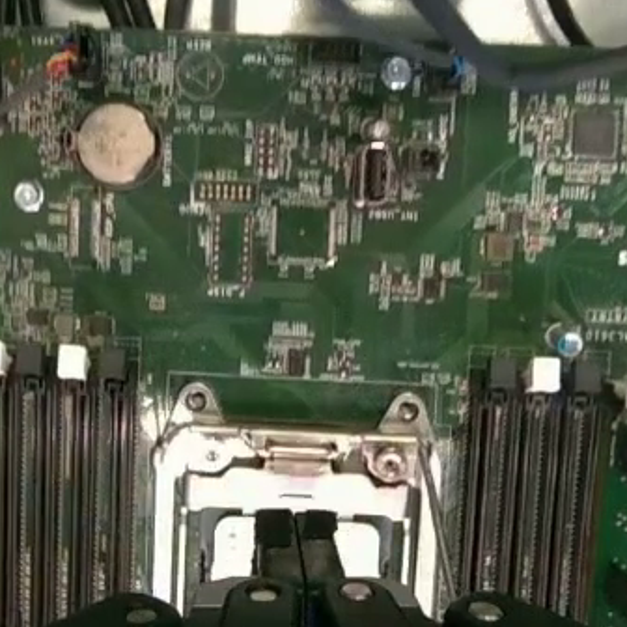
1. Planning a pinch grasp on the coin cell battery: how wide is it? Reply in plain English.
The coin cell battery has a width of 2.0 centimetres.
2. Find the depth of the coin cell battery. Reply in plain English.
The camera sees the coin cell battery at a depth of 18.7 centimetres.
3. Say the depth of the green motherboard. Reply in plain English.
The camera sees the green motherboard at a depth of 19.4 centimetres.
